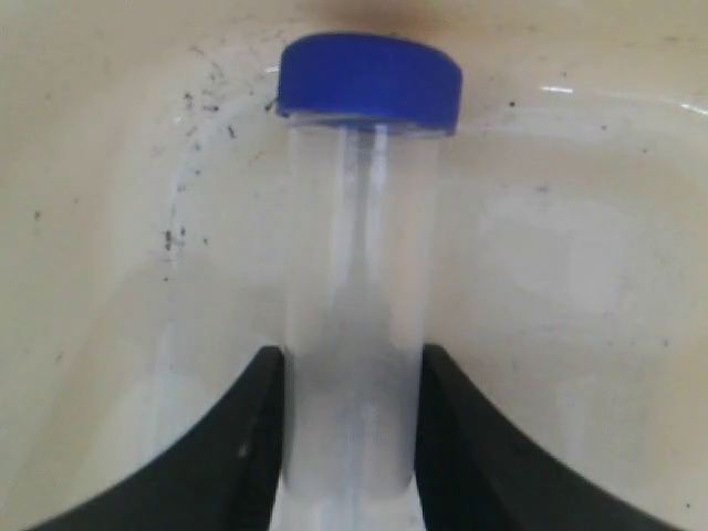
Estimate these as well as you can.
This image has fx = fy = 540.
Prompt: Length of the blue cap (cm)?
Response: 3.1 cm

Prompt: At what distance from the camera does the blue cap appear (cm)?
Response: 8.1 cm

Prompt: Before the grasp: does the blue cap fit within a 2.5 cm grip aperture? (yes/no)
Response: yes

